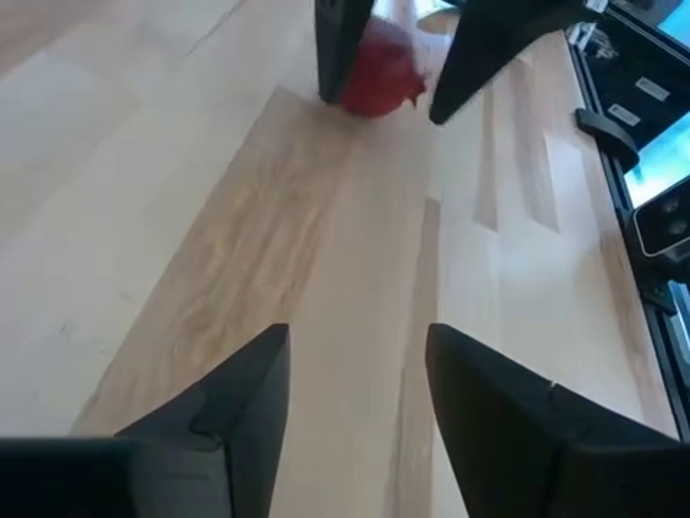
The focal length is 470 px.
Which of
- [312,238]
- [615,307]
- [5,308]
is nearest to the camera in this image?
[5,308]

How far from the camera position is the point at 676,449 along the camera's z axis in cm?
4.2

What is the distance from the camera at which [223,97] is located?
0.703ft

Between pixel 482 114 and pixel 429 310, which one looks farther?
pixel 482 114

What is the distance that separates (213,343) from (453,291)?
4.29 inches

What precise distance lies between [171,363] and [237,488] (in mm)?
85

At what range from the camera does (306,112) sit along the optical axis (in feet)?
0.77

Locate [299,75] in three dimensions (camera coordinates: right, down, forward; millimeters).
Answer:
(-25, -99, 251)

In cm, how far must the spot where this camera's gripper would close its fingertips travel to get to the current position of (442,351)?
2.1

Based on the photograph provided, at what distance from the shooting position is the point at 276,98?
231mm

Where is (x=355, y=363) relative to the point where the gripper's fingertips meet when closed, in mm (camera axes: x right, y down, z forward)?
(-1, 17, 55)

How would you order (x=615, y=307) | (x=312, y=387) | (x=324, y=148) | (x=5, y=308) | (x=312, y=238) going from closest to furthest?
(x=5, y=308) → (x=312, y=387) → (x=312, y=238) → (x=324, y=148) → (x=615, y=307)

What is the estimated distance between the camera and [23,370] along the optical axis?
0.12 m

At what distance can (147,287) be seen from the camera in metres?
0.15

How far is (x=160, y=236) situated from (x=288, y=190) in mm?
60

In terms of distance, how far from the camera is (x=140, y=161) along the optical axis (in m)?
0.17

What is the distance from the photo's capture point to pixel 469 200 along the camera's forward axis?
25.2 centimetres

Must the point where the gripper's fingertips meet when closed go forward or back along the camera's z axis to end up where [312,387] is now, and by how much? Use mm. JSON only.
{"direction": "forward", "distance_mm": 43}

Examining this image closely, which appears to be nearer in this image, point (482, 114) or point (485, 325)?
point (485, 325)

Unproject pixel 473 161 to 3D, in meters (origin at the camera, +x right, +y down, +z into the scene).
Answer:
(0.075, -0.057, 0.277)

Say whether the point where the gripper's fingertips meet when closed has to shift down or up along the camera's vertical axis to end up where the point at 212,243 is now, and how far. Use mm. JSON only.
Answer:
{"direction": "up", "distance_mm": 26}

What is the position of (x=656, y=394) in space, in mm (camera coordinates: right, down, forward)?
(149, 65, 228)

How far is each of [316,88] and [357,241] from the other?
0.10 m

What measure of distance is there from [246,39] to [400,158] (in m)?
0.10

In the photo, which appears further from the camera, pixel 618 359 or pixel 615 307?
pixel 615 307

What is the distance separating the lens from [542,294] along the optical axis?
23.4 cm

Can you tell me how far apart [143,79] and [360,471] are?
0.18 meters
